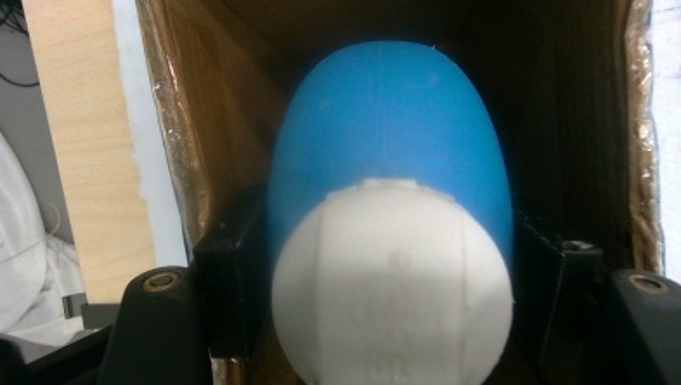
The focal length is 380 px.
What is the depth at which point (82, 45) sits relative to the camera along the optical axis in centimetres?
28.4

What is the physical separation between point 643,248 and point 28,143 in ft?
4.47

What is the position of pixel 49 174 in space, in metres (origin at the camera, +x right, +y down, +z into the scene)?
(-0.819, -0.051, 1.045)

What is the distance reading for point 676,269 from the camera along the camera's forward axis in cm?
22.0

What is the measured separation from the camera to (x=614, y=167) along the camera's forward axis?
89 millimetres

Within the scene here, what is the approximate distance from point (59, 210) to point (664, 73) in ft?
4.24

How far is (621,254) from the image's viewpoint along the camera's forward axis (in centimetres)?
7.5

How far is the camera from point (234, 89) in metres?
0.12

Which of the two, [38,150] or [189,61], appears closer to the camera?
[189,61]

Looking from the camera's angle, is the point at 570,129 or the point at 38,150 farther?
the point at 38,150

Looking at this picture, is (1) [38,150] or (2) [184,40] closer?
(2) [184,40]

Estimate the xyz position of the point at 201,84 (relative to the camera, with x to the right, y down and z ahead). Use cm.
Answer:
(-3.7, -2.9, 10.1)

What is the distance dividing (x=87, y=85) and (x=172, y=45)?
256 millimetres

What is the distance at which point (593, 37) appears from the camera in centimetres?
9.1

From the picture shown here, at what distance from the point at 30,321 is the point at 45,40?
3.628 feet

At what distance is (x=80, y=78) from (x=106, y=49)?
0.03 metres

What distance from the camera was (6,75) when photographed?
1.05 m

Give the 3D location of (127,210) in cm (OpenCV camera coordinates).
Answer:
(-16.8, 1.4, 29.3)

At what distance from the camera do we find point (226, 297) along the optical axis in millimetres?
73

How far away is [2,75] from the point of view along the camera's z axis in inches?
41.23

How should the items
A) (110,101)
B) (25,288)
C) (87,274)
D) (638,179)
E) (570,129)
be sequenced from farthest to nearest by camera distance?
(25,288), (87,274), (110,101), (570,129), (638,179)

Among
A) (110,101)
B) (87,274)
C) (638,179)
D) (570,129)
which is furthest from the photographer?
(87,274)
